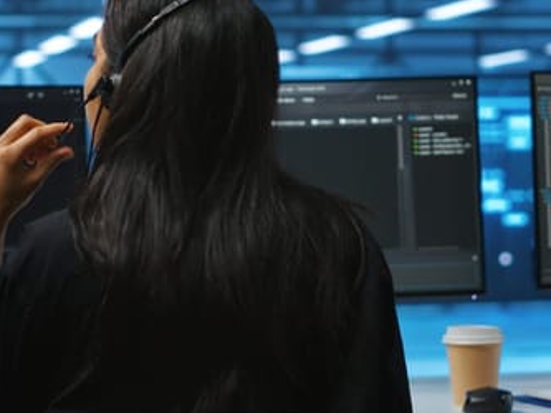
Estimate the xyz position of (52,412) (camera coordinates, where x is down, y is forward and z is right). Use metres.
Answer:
(0.20, 1.25, -0.22)

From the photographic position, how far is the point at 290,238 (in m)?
1.22

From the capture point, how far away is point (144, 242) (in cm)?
117

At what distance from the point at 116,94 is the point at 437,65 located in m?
1.97

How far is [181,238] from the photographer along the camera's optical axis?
117cm

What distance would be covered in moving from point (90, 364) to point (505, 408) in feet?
2.78

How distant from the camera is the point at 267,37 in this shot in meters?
1.28

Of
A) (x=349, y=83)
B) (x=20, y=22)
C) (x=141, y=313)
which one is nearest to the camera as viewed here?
(x=141, y=313)

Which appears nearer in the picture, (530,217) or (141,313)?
(141,313)

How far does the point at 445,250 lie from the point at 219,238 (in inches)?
45.4

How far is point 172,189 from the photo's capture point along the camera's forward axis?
1.21m

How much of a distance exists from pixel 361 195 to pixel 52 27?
41.5 inches

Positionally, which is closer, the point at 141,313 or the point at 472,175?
the point at 141,313

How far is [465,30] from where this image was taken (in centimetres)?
318

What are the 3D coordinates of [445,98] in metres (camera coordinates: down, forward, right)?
(-0.19, 2.29, 0.31)

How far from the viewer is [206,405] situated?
1177 millimetres

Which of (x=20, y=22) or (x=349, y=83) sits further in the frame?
(x=20, y=22)

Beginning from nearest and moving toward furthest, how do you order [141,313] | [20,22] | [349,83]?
1. [141,313]
2. [349,83]
3. [20,22]

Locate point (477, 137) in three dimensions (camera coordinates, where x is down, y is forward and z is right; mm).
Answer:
(-123, 2293, 363)

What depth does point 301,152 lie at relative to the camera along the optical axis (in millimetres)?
2253

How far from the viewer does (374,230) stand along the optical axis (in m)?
2.27

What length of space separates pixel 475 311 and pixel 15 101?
1349 mm

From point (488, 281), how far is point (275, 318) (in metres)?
1.85
